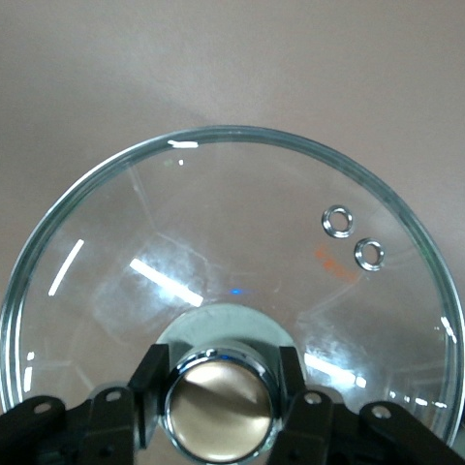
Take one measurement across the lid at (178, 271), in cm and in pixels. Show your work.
Physical size ≈ 22.2 cm
Endpoints: (18, 260), (455, 291)
Size in the image = sqrt((455 - 18)^2 + (291 - 260)^2) = 438 px
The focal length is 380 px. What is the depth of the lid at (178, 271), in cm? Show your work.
Distance = focal length * physical size / size in the image = 380 * 22.2 / 438 = 19.3 cm
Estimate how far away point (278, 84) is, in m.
0.356
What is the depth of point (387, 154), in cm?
35.6
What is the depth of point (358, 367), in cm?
23.8
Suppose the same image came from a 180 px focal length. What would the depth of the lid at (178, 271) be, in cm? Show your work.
Distance = focal length * physical size / size in the image = 180 * 22.2 / 438 = 9.1 cm
